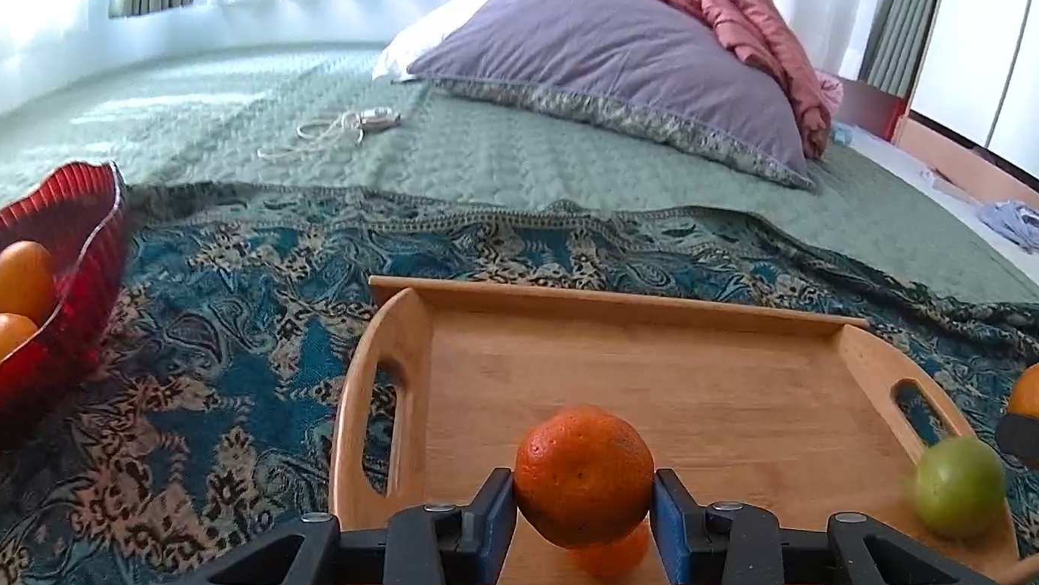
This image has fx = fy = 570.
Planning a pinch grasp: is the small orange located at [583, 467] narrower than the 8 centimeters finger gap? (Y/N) Y
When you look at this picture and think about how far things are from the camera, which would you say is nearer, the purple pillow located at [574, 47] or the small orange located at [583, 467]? The small orange is closer.
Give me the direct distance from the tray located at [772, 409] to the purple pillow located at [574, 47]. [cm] approx 71.5 centimeters
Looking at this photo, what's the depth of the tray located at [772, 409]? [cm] Depth: 33.3 centimeters.
